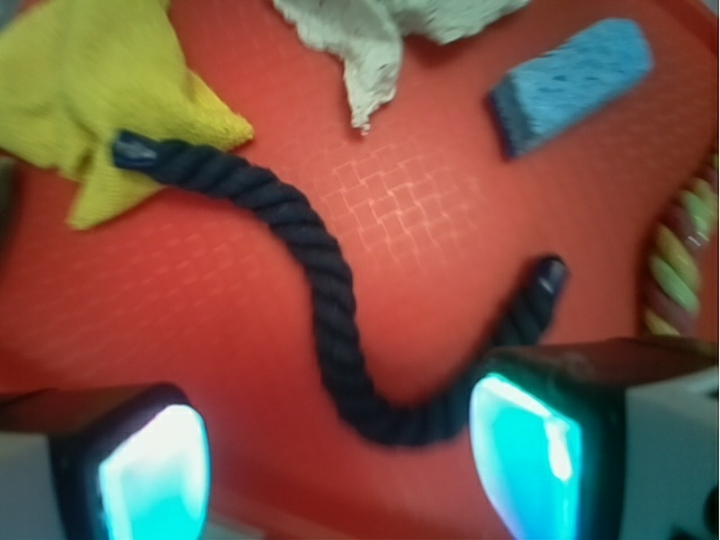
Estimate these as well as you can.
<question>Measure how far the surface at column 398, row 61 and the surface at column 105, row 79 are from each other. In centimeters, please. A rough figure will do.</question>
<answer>Looks like 10 cm.</answer>
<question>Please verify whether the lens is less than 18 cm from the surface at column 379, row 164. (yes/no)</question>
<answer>Yes</answer>
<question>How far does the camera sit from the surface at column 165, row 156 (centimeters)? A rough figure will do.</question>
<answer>I'd say 12 cm.</answer>
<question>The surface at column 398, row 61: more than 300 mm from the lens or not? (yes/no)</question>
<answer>No</answer>
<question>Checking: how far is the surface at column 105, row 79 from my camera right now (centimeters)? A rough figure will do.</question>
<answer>12 cm from the camera.</answer>
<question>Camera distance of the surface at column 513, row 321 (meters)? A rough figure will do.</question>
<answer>The surface at column 513, row 321 sits about 0.13 m away.</answer>
